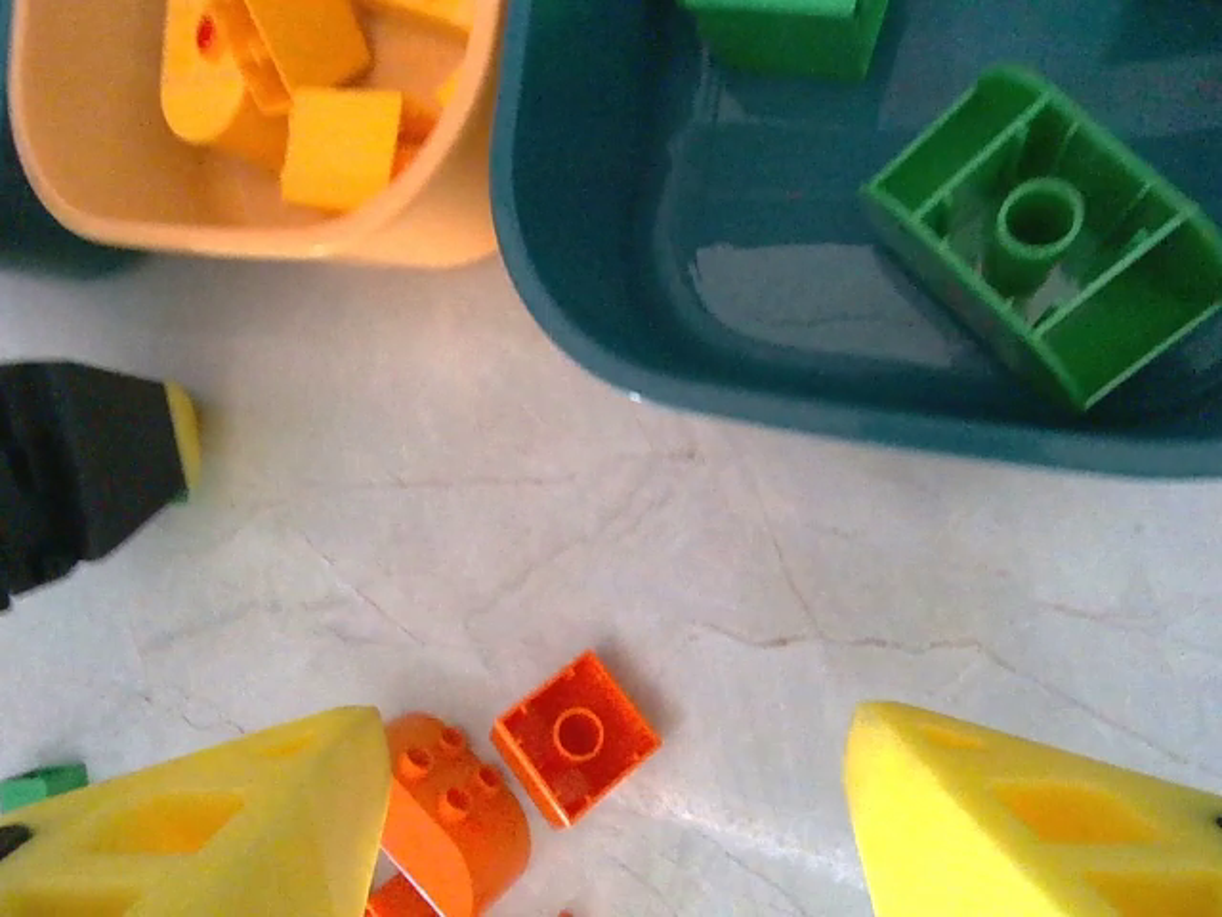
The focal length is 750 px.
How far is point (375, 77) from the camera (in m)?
0.240
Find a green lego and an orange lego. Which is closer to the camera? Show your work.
Green lego: pixel (825, 39), depth ~ 16.8 cm
Orange lego: pixel (575, 736), depth ~ 19.5 cm
Compare the depths: 16.8 < 19.5
Answer: green lego
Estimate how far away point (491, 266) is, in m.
0.227
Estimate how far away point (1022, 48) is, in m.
0.169
